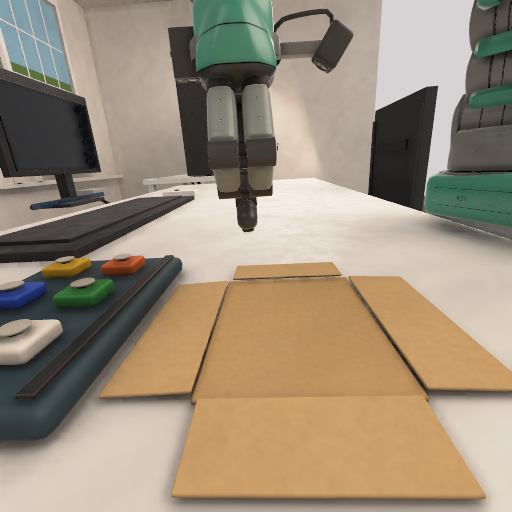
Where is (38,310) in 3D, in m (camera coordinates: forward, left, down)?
(0.250, 0.195, 0.049)

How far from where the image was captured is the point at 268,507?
117mm

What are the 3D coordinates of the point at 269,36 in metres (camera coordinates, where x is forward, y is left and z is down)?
(0.178, -0.009, -0.139)

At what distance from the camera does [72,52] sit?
5165 millimetres

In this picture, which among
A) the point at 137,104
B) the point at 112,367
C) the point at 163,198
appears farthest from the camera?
the point at 137,104

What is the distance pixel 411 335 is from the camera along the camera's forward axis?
21.2cm

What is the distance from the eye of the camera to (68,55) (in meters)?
4.88

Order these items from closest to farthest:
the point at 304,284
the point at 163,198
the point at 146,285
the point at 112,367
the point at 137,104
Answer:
1. the point at 112,367
2. the point at 146,285
3. the point at 304,284
4. the point at 163,198
5. the point at 137,104

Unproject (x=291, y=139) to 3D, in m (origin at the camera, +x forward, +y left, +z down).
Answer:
(6.146, -0.780, -2.560)

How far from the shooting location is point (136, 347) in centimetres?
22.1

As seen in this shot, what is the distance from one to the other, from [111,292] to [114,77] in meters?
7.34

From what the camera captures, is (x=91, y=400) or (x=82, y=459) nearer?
(x=82, y=459)

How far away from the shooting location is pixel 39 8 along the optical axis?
4.33 metres

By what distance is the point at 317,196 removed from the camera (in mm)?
1097

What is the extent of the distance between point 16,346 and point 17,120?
1.30 meters

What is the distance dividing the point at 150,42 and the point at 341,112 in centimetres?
416.4

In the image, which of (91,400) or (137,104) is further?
(137,104)

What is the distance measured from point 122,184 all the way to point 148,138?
4.085 ft

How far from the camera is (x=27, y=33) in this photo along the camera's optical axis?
13.406ft

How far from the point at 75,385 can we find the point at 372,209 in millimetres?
755

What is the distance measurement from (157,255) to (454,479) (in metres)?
0.44

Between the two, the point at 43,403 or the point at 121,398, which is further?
the point at 121,398

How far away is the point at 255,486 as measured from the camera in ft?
0.39
